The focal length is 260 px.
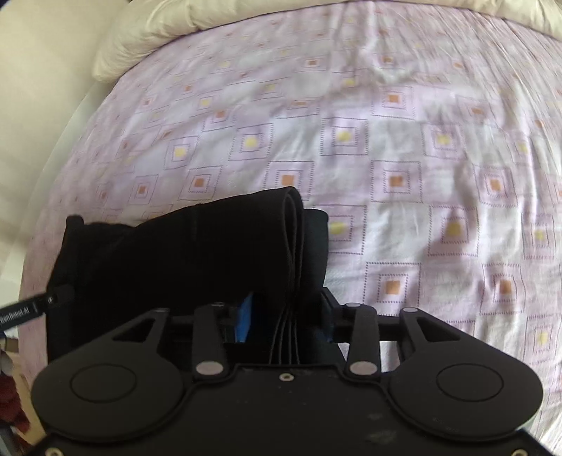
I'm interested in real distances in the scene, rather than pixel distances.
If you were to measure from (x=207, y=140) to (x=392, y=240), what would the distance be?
20.6cm

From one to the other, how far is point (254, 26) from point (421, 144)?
36.7cm

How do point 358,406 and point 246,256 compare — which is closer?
point 358,406

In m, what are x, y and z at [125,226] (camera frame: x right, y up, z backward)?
(-0.158, 0.005, -0.220)

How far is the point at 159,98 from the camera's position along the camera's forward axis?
33.7 cm

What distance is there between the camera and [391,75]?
227mm

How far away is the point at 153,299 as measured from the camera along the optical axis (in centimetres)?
15.8

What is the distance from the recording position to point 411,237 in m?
0.17

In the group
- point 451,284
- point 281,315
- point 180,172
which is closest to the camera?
point 281,315

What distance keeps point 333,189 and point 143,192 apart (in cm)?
20.7

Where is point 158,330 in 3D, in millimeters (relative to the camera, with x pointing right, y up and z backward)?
(-41, -31, -71)

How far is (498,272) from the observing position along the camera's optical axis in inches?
5.65

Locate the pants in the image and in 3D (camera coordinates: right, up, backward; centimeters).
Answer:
[211,259], at (-4.6, -1.7, -15.1)

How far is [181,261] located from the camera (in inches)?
6.21

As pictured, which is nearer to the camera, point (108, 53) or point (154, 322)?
point (154, 322)

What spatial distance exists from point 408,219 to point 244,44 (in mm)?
357

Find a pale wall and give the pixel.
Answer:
(42,70)

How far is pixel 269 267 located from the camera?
135 millimetres

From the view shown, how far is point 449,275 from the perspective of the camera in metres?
0.15
